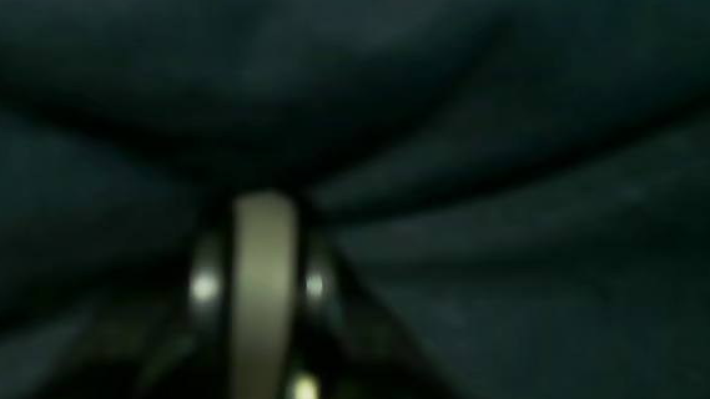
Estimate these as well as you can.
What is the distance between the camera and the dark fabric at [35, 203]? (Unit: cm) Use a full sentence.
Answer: The distance from the camera to the dark fabric at [35, 203] is 10.1 cm.
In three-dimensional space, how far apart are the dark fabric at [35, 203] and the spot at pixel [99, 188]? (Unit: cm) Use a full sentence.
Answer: Taking depth into account, the dark fabric at [35, 203] and the spot at pixel [99, 188] are 1.0 cm apart.
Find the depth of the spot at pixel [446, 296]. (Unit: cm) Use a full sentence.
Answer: The range from the camera to the spot at pixel [446, 296] is 11.5 cm.
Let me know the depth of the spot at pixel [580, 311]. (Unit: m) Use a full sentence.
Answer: Relative to the camera, the spot at pixel [580, 311] sits at a depth of 0.120 m.
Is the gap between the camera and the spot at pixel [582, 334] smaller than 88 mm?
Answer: nope
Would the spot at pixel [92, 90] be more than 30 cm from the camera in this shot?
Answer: nope
